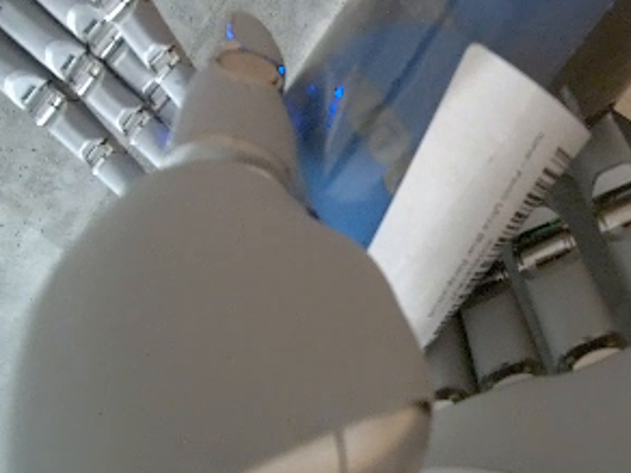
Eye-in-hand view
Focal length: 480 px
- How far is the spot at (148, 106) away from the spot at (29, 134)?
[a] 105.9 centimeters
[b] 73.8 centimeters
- b
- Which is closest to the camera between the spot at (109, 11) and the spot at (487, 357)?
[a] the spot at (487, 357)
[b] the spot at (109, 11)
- a
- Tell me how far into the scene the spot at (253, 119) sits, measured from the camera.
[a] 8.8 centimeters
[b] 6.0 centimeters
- a
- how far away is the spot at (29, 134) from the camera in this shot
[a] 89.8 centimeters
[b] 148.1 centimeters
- a
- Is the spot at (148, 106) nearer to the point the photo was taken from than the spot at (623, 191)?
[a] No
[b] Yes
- a
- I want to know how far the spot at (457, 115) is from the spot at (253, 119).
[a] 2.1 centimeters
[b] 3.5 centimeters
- b
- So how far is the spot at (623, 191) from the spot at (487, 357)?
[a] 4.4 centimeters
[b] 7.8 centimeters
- a
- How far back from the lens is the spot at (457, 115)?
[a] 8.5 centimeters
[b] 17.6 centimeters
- a
